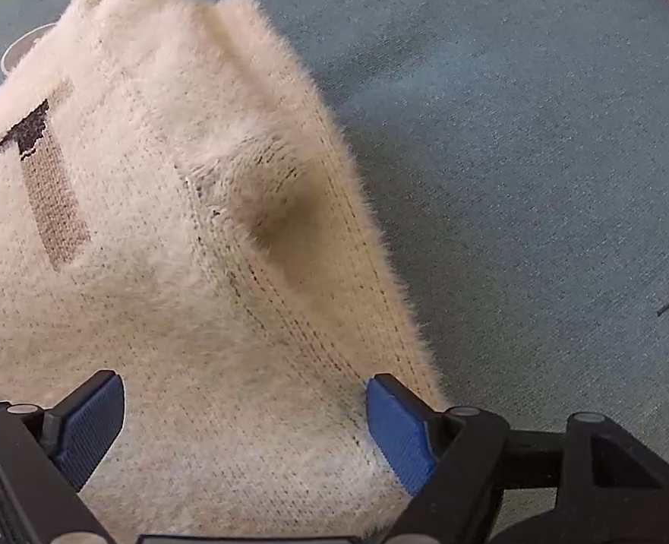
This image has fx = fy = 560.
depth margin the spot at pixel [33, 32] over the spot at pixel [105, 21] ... 15.1 centimeters
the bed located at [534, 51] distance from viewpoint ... 27.1 centimeters
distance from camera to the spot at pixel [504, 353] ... 22.1 centimeters
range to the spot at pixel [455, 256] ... 24.0 centimeters
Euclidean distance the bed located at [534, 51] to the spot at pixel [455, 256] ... 12.5 centimeters
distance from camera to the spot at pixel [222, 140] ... 17.8 centimeters
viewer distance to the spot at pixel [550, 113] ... 25.6 centimeters
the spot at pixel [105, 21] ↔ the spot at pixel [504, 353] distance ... 21.8 centimeters
